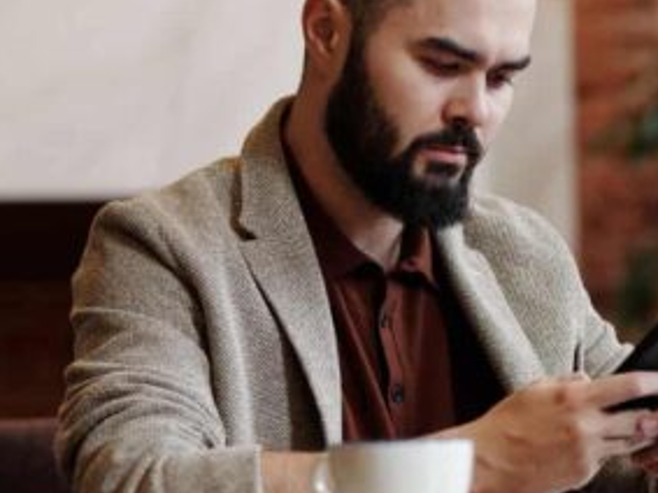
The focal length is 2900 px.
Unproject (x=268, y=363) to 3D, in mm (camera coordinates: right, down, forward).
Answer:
(-45, 88, 2175)

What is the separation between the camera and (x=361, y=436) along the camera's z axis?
227 cm

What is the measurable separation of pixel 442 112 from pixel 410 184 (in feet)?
0.20

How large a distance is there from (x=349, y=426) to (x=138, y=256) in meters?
0.23

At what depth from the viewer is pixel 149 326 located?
82.9 inches

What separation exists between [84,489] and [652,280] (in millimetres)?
4445

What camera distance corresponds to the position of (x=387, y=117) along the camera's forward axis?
2224mm

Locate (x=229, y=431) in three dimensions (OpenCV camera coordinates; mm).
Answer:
(-73, 135, 2134)

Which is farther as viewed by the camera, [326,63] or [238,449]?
[326,63]

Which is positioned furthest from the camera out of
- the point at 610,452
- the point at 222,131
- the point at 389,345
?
the point at 222,131

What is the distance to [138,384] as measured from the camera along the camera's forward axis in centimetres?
205

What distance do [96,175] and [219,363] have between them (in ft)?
12.3

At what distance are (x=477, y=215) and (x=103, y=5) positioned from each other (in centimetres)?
353

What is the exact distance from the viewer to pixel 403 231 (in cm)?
235

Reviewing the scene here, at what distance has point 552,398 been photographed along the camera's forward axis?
1.86 m

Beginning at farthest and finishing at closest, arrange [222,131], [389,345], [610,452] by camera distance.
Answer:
[222,131], [389,345], [610,452]

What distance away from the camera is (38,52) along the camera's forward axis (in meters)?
5.85

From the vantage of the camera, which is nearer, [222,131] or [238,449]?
[238,449]

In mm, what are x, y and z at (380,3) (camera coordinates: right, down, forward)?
(39, -186, 2226)

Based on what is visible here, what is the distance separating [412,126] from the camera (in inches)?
87.2

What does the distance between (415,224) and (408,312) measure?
92mm

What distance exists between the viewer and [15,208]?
19.9 feet

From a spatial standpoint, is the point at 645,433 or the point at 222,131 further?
the point at 222,131
